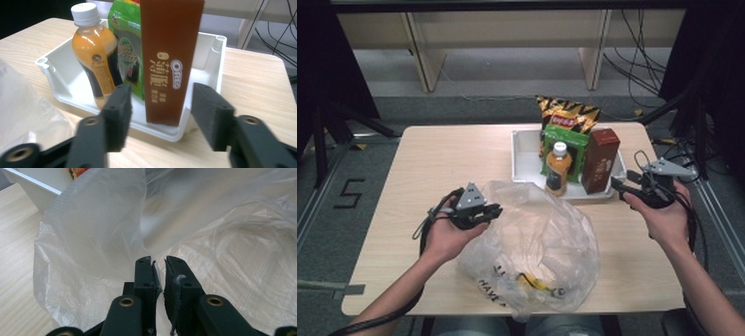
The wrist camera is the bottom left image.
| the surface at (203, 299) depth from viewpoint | 0.071 metres |
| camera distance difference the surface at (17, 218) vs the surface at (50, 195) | 0.089 metres |
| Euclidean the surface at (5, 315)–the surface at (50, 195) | 0.139 metres |
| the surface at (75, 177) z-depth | 0.306 metres |
